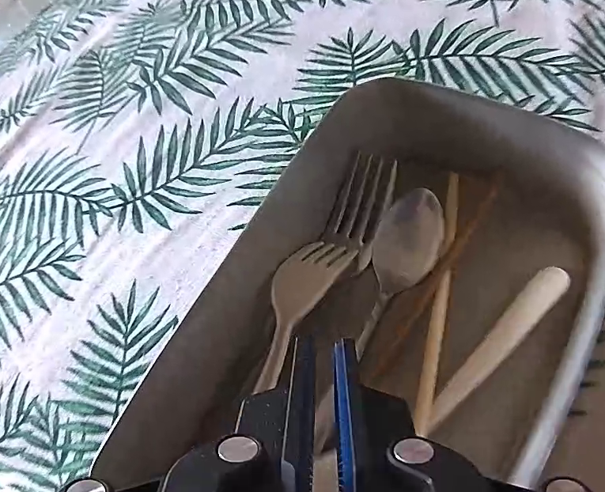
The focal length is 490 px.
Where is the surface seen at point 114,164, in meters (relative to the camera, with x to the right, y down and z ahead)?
(-0.120, -0.051, 0.291)

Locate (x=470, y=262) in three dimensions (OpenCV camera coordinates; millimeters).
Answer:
(71, 7, 199)

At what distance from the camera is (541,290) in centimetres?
17.9

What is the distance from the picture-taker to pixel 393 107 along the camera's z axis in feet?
0.656

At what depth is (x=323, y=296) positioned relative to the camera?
190 mm

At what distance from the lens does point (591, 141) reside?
0.156 metres

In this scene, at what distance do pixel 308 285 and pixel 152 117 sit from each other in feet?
0.597

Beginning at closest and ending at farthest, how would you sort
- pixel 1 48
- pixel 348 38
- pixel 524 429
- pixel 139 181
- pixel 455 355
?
pixel 524 429
pixel 455 355
pixel 139 181
pixel 348 38
pixel 1 48

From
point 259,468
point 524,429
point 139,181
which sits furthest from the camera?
point 139,181

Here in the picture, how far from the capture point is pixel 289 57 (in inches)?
11.81

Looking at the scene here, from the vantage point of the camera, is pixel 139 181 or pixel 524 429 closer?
pixel 524 429

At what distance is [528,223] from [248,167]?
147mm

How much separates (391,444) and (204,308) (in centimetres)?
9.9

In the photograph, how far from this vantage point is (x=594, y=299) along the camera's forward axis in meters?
0.145

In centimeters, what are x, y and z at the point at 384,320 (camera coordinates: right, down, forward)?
(3.4, 3.1, 19.8)

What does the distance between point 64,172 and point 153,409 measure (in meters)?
0.210

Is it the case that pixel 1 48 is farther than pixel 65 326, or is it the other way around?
pixel 1 48

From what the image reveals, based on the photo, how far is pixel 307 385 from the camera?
0.102 metres

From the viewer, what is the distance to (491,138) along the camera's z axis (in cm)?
18.7

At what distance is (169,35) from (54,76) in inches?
4.71

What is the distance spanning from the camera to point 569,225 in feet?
0.614

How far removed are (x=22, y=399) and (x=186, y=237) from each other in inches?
5.07

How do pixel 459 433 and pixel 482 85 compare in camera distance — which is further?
pixel 482 85
